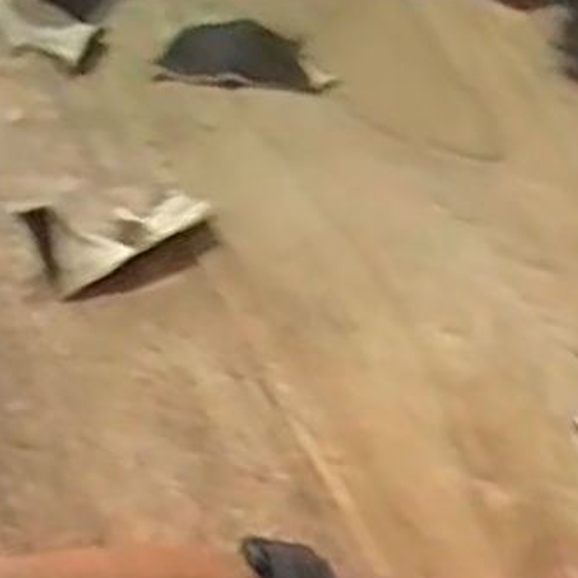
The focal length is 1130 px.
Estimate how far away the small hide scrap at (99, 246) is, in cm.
58.5
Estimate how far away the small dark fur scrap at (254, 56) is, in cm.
67.7
